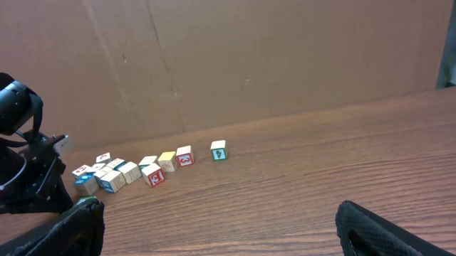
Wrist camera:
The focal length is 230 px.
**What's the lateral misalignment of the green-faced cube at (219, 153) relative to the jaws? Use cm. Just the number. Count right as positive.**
-1.7

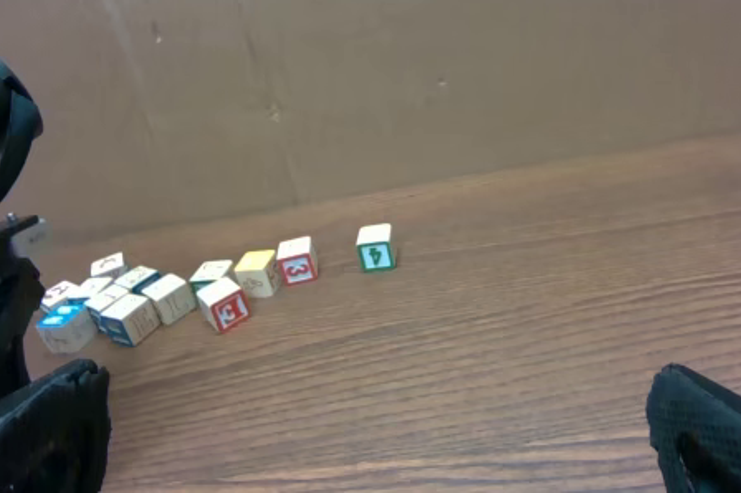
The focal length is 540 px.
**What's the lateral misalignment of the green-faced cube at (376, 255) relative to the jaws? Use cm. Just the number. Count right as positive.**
-1.7

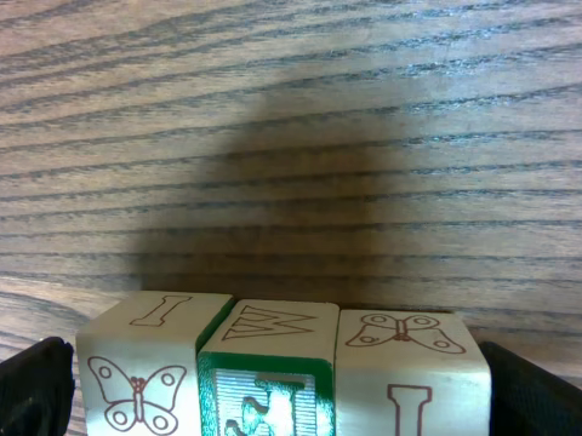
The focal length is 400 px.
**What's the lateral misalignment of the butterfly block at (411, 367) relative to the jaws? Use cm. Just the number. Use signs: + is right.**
2.5

